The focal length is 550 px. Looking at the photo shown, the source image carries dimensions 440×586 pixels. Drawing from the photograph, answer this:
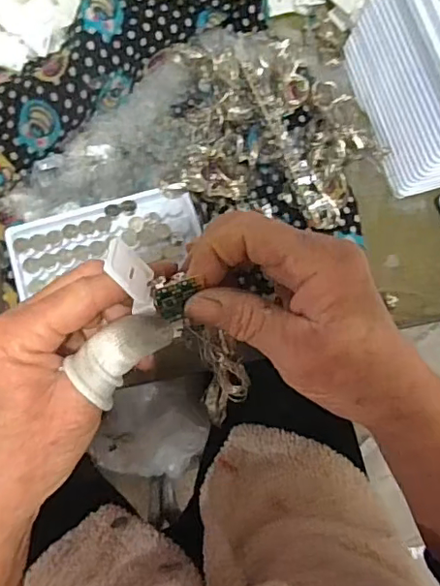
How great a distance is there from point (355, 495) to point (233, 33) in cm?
40.6

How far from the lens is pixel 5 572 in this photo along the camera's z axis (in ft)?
0.834

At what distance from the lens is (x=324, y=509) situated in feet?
1.610

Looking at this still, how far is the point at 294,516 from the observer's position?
0.476 metres

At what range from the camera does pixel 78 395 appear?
0.239 metres

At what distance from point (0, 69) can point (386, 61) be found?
275mm

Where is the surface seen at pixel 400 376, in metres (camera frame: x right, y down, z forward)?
(0.079, 0.037, 0.249)

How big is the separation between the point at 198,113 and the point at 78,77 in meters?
0.089

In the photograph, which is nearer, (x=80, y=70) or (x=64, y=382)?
(x=64, y=382)

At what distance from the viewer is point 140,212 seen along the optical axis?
384 millimetres

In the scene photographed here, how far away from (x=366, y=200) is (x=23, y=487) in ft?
1.008

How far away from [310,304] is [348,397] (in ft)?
0.149

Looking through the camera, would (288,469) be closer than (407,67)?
No

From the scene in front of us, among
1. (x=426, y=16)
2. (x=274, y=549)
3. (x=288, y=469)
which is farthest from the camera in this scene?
(x=288, y=469)

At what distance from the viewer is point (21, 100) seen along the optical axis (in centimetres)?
37.5

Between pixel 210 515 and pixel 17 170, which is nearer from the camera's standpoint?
pixel 17 170

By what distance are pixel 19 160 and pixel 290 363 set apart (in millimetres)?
252

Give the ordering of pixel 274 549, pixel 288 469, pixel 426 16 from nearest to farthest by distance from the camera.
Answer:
pixel 426 16, pixel 274 549, pixel 288 469

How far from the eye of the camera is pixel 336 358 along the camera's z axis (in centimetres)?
24.1

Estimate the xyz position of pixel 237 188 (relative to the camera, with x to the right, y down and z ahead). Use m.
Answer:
(0.011, -0.073, 0.389)

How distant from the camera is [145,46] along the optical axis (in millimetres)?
392

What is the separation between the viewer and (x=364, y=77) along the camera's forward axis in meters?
0.420

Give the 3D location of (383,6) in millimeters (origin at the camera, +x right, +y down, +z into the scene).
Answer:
(109, -194, 387)
